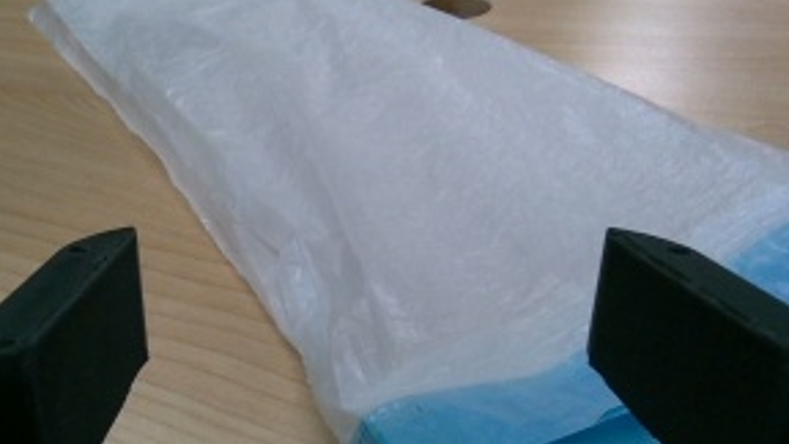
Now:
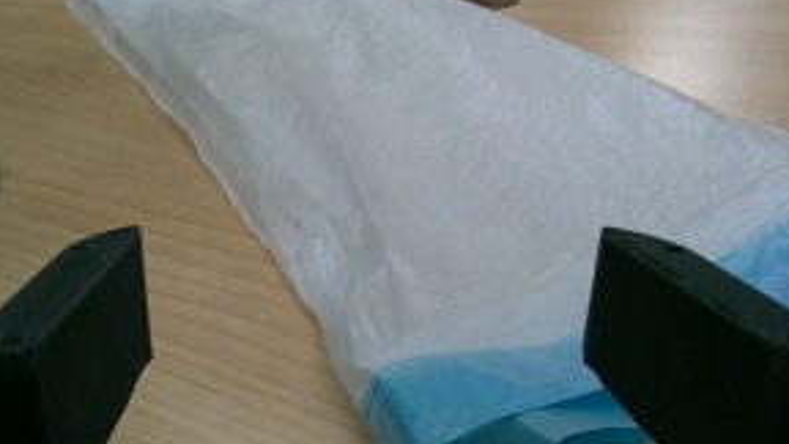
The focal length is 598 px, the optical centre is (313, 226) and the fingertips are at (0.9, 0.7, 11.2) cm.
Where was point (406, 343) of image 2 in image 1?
[393, 380]
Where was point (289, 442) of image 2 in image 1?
out of view
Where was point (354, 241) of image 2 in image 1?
[335, 270]
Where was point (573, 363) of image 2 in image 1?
[565, 395]
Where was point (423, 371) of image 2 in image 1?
[412, 412]
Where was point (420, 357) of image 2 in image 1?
[408, 396]
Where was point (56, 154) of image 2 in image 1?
[19, 179]
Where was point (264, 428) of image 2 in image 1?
out of view
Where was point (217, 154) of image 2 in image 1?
[189, 178]
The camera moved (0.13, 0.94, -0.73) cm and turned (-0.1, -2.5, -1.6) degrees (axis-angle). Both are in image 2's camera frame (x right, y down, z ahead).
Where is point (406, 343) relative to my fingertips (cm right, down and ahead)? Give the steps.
In image 1: (393, 380)
Lens distortion: small
With the camera's turn undone = (393, 380) rotated by (0.1, 2.5, 1.6) degrees = (415, 382)
Parallax in y = 382 - 343 = 39 px
Pixels from centre = 382 - 226 = 156 px
Depth = (focal length * move down - pixels from centre * move ahead) / parallax = (598 * 0.94 - 156 * (-0.73)) / 39 = (562.12 - (-113.88)) / 39 = 676 / 39 = 17.3 cm
Right of the camera = (x - centre x) * depth / focal length = (406 - 313) * 17.3 / 598 = 2.7 cm
Down from the camera = (y - centre y) * depth / focal length = (343 - 226) * 17.3 / 598 = 3.4 cm
From the fingertips = (right, down, depth) - fingertips = (2.7, 3.4, 17.3) - (0.9, 0.7, 11.2) = (1.8, 2.7, 6.1) cm
Between the fingers? no
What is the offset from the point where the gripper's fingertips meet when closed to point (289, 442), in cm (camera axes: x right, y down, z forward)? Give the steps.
In image 1: out of view, so can't triangulate
Estimated depth: about 16.7 cm
Right of the camera = (x - centre x) * depth / focal length = (289 - 313) * 16.7 / 598 = -0.7 cm
Down from the camera = (y - centre y) * depth / focal length = (442 - 226) * 16.7 / 598 = 6.0 cm
From the fingertips = (right, down, depth) - fingertips = (-0.7, 6.0, 16.7) - (0.9, 0.7, 11.2) = (-1.6, 5.3, 5.5) cm
Between the fingers? no
